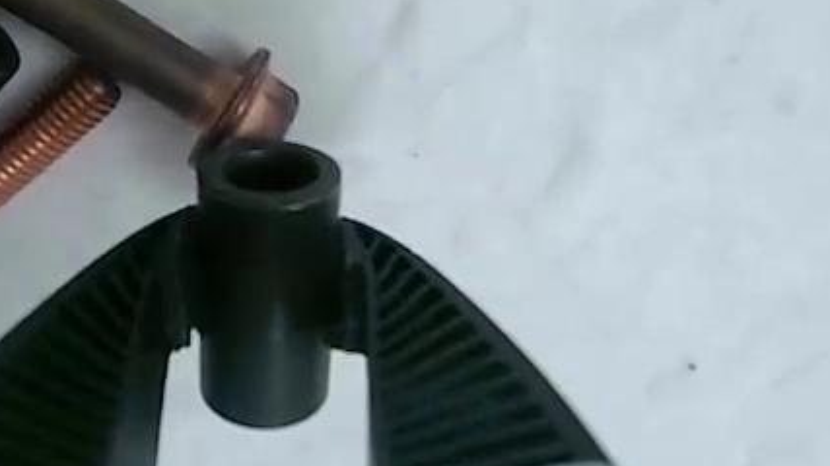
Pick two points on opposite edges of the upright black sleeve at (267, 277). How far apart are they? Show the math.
Physical size ≈ 4.0 cm
Edges: (253, 425), (280, 143)
Apparent size = √((280 − 253)² + (425 − 143)²) = 283 px
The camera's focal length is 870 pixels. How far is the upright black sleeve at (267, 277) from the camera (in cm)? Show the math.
Distance from the camera = focal length × physical size ÷ apparent size = 870 × 4.0 ÷ 283 = 12.3 cm
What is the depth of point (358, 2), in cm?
13.3
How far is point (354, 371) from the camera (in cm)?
15.5
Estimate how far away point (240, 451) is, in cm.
16.1
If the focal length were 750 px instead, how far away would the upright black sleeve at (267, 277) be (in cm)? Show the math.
Distance from the camera = focal length × physical size ÷ apparent size = 750 × 4.0 ÷ 283 = 10.6 cm
